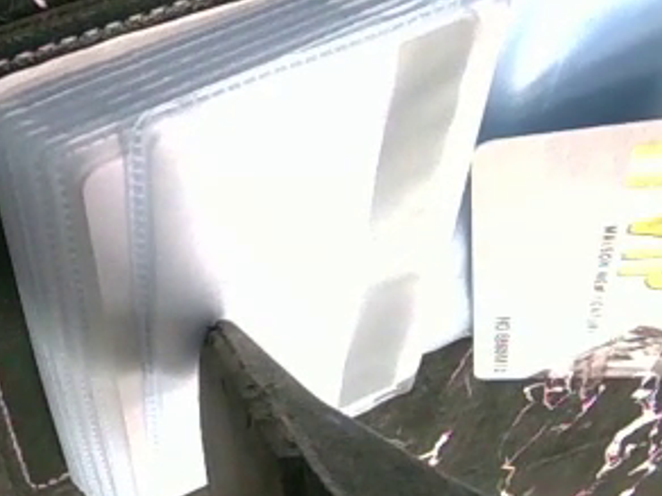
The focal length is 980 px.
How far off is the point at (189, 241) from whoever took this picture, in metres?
About 0.130 metres.
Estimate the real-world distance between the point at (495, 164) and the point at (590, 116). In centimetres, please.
About 2.0 centimetres.
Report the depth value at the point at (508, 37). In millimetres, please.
About 147 millimetres.
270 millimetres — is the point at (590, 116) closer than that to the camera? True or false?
True.
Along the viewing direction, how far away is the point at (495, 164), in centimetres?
About 16.3 centimetres.
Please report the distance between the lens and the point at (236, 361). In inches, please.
About 4.8 inches.
